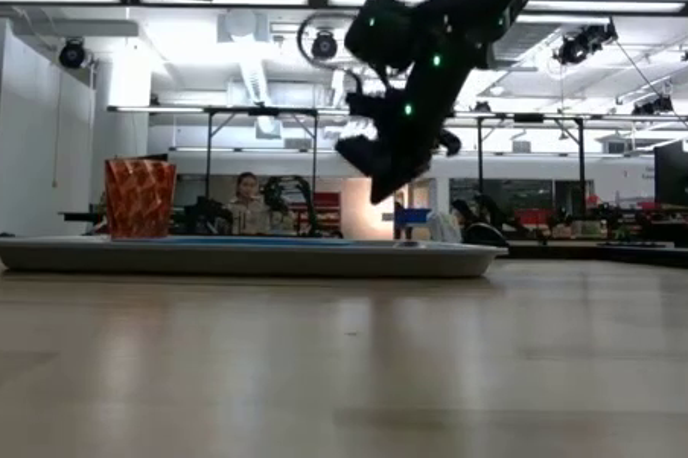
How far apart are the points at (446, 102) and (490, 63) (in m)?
0.057
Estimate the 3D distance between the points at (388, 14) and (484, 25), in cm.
9.9
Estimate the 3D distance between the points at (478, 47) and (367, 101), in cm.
12.8
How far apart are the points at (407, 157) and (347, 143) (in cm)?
7.7
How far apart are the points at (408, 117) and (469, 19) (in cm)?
11.3
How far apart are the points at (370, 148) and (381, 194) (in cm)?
10.8
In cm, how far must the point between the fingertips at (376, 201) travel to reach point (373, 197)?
1.0
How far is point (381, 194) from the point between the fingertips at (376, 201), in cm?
2.2
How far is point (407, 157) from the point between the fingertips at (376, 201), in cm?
9.3
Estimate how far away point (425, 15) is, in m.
0.503
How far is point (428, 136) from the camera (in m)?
0.538
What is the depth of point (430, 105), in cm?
51.7
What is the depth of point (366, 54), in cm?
55.0
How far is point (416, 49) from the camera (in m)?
0.536
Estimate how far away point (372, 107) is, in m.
0.564
